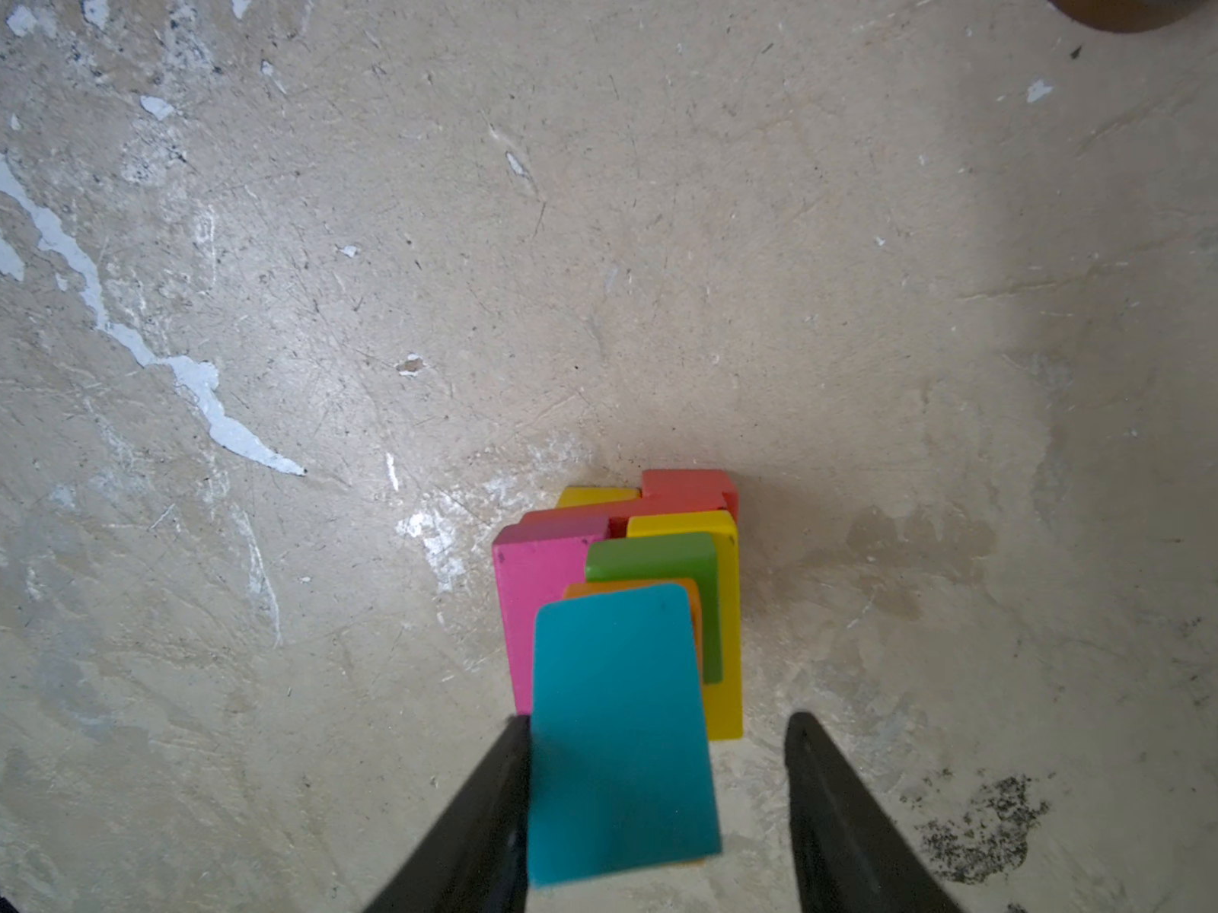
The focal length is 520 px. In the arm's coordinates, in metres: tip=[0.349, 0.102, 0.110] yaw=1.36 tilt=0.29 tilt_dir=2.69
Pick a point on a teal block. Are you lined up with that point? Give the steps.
Teal block: pixel (617, 727)
Spot straight below the gripper: (654, 748)
Offset right in the image ≈ -0.006 m
Offset up in the image ≈ 0.009 m
Image right, in the arm's axes = (cos(yaw), sin(yaw)) = (cos(1.36), sin(1.36)) = (0.209, 0.978)
Image up, in the arm's axes = (-sin(yaw), cos(yaw)) = (-0.978, 0.209)
Move = offset right × image right + offset up × image up = -0.006 × (0.209, 0.978) + 0.009 × (-0.978, 0.209) = (-0.010, -0.004) m
Target = tip + move = (0.349, 0.102) + (-0.010, -0.004) = (0.339, 0.098) m
Distance to move = √((-0.010)² + (-0.004)²) = 0.011 m
Lined up (within 0.02 m)? 0.011 < 0.02, so yes
